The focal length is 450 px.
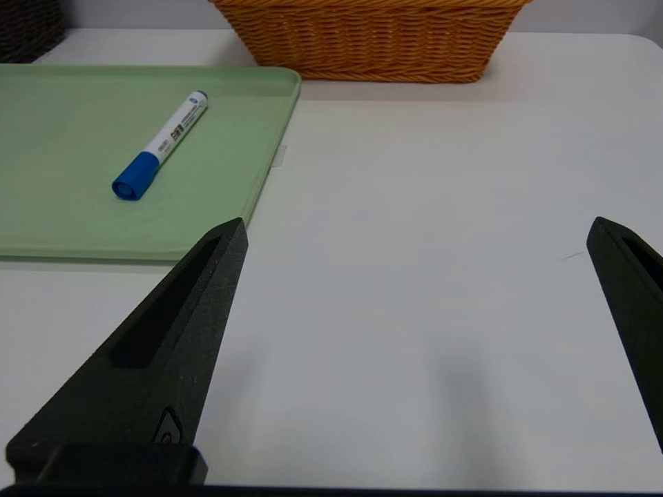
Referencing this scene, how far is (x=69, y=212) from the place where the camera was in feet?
1.03

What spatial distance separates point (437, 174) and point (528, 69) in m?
0.23

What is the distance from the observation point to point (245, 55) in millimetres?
520

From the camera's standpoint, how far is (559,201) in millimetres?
289

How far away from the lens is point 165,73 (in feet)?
1.53

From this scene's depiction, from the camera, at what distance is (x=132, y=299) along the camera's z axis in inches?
9.95

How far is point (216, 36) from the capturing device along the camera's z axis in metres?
0.58

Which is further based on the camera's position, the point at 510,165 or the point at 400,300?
the point at 510,165

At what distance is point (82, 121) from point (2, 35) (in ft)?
0.60

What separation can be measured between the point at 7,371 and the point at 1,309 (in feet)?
0.15

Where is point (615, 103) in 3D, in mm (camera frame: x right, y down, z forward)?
(260, -134, 386)

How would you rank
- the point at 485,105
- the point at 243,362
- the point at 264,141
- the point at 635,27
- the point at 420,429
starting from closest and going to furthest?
the point at 420,429 < the point at 243,362 < the point at 264,141 < the point at 485,105 < the point at 635,27

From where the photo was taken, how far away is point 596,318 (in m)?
0.22

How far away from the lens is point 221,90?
439 mm

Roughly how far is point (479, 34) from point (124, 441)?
1.376ft

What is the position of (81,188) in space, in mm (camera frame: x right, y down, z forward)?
(-174, -42, 333)

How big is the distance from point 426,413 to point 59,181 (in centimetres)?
30.3

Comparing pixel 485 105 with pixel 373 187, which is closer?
pixel 373 187

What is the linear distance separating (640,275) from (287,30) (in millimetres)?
398

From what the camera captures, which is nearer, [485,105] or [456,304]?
[456,304]

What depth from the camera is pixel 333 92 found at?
430 mm

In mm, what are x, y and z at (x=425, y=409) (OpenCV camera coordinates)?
(41, 70, 192)

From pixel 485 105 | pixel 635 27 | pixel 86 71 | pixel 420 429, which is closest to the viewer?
pixel 420 429
